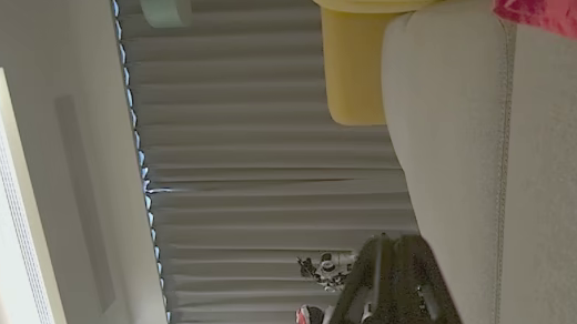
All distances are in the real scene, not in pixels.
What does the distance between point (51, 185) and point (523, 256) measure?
371.2cm

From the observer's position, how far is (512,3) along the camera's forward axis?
0.828ft

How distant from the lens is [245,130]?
402.7 cm

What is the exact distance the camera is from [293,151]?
13.174 feet

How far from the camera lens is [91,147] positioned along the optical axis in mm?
4147

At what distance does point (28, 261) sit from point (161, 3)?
5.481 ft

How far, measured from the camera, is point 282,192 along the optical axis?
4089mm

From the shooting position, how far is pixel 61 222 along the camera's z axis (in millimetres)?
3766

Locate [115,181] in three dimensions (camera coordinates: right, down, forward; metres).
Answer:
(-1.212, 0.152, 4.207)

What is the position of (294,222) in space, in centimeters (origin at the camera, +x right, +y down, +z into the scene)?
(4.9, 45.4, 412.6)

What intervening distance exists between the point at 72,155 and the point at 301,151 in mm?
1502

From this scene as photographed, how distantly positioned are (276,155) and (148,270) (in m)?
1.337

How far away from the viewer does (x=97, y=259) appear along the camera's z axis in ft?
13.692

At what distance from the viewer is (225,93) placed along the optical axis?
13.074 ft

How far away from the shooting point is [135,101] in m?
4.086

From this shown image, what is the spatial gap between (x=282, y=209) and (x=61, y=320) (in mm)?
1575

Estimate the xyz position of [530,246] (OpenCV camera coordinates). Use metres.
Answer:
(0.153, 0.053, 0.326)

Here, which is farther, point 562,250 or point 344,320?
point 562,250

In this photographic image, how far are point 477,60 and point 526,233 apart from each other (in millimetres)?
361
